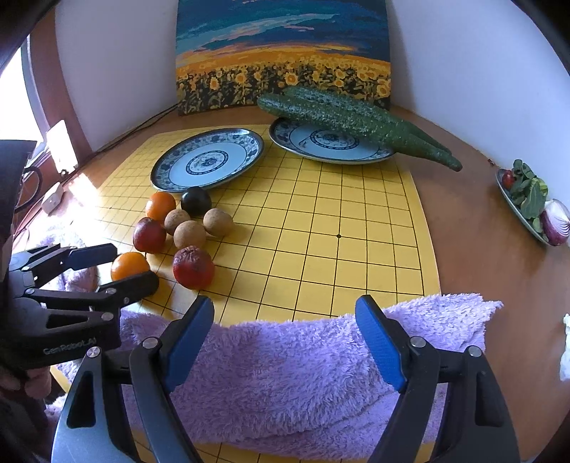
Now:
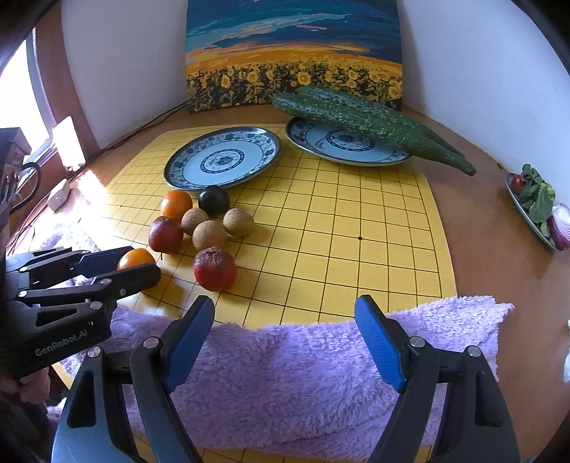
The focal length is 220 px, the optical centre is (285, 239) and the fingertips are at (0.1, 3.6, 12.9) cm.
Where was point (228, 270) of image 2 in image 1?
[205, 268]
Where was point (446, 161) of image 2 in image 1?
[431, 157]
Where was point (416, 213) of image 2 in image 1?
[398, 210]
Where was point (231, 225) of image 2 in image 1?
[210, 225]
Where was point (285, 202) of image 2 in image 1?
[265, 202]
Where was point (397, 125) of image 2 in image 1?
[381, 122]
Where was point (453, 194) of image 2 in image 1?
[442, 192]
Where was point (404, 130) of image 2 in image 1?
[388, 127]
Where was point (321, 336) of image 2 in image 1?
[293, 333]
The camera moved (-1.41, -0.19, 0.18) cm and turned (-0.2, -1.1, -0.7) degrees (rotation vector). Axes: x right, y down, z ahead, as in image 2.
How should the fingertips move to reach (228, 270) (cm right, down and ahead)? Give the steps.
In image 1: (205, 268)
Lens distortion: too large to triangulate
Estimated depth ≈ 13.6 cm
Right of the camera ≈ -3.7 cm
Down from the camera ≈ 2.0 cm
Offset = (right, down, depth) − fingertips = (-3.7, 2.0, 13.6) − (0.1, 3.6, 12.9) = (-3.8, -1.6, 0.7) cm
Between the fingers? maybe
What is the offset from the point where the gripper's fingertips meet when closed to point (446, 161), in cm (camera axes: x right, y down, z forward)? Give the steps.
In image 1: (431, 157)
Lens distortion: too large to triangulate
Estimated depth ≈ 18.3 cm
Right of the camera ≈ 17.7 cm
Down from the camera ≈ -8.6 cm
Offset = (right, down, depth) − fingertips = (17.7, -8.6, 18.3) − (0.1, 3.6, 12.9) = (17.6, -12.2, 5.4) cm
Between the fingers? no
